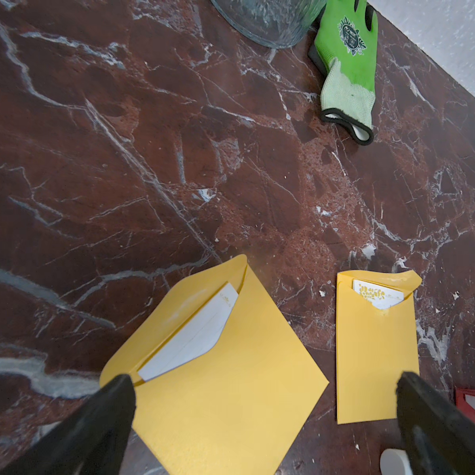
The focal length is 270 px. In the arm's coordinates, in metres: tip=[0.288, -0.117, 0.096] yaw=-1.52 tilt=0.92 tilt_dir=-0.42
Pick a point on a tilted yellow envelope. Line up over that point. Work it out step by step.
Tilted yellow envelope: at (227, 390)
Where the gripper would land: (196, 363)
Error right in the image ≈ 0.021 m
Error up in the image ≈ -0.015 m
Image right, in the arm's axes = (cos(yaw), sin(yaw)) = (cos(-1.52), sin(-1.52)) = (0.051, -0.999)
Image up, in the arm's axes = (-sin(yaw), cos(yaw)) = (0.999, 0.051)
Move = error right × image right + error up × image up = 0.021 × (0.051, -0.999) + (-0.015) × (0.999, 0.051) = (-0.014, -0.022) m
Target = tip + move = (0.288, -0.117) + (-0.014, -0.022) = (0.274, -0.139) m
Distance to move = √((-0.014)² + (-0.022)²) = 0.026 m
Lined up before moving (within 0.02 m)? 0.026 ≥ 0.02, so no
